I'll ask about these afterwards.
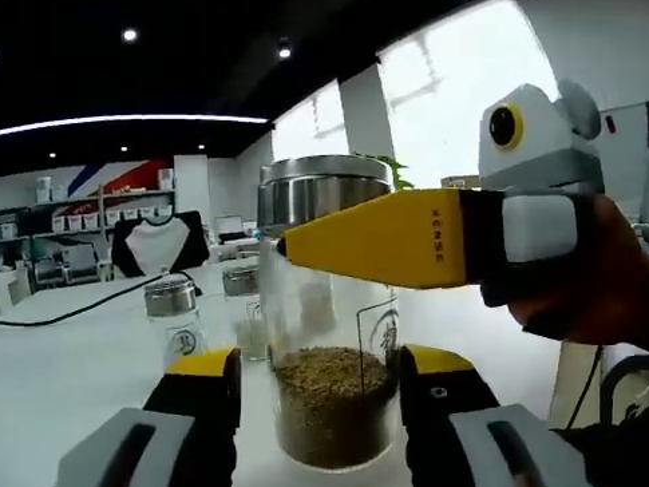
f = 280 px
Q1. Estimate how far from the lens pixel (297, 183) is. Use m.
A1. roughly 0.09 meters

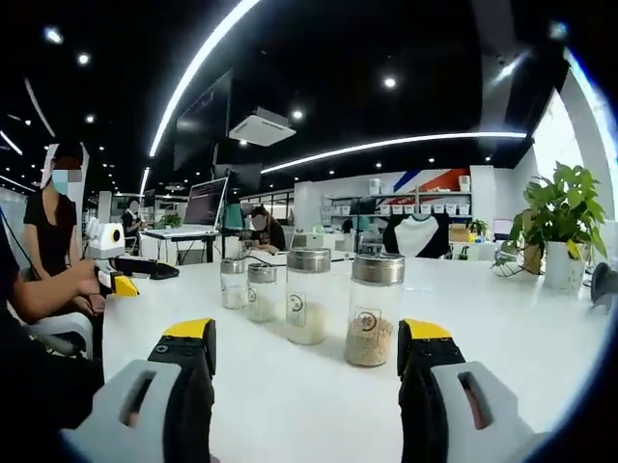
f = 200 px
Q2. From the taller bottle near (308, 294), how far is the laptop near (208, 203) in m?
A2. roughly 0.80 meters

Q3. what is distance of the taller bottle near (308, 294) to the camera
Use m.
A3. roughly 0.22 meters

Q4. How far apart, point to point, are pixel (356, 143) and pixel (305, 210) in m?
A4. roughly 2.55 meters

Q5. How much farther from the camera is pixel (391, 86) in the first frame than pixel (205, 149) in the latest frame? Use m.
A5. 1.79 meters

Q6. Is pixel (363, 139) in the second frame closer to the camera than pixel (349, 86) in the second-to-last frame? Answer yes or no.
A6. no

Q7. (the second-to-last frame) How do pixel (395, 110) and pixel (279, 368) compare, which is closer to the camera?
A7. pixel (279, 368)

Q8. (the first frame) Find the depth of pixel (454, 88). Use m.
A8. roughly 2.05 meters

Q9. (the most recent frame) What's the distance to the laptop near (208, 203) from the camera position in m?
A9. roughly 0.85 meters

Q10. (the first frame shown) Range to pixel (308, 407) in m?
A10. roughly 0.09 meters

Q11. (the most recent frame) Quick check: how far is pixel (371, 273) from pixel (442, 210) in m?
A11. roughly 4.82 meters

